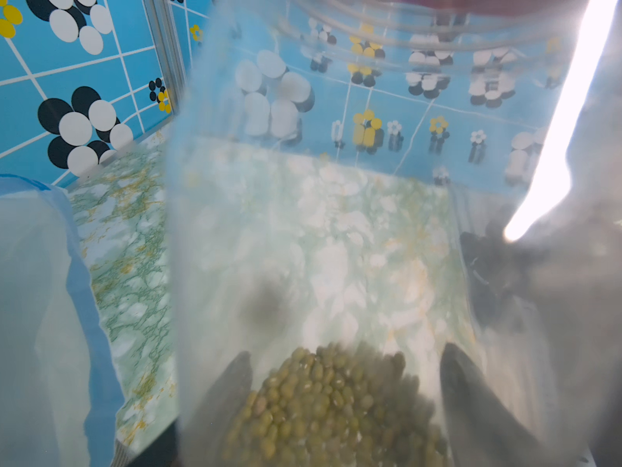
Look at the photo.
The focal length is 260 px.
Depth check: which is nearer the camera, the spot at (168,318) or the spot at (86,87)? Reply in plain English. Comparing how far the spot at (168,318) and the spot at (86,87) are from the camera, the nearer is the spot at (168,318).
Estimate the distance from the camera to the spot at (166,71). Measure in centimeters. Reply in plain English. The z-distance from the camera to the spot at (166,71) is 67.2 cm.
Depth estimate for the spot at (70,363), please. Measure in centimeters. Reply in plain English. The estimated depth of the spot at (70,363) from the camera is 15.1 cm.
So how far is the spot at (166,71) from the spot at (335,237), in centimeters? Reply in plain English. The straight-line distance between the spot at (166,71) and the spot at (335,237) is 62.4 cm.
